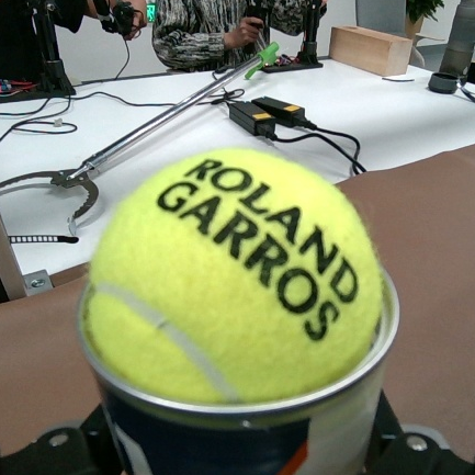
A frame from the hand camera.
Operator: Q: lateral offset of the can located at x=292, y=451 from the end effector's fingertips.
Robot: right 13mm
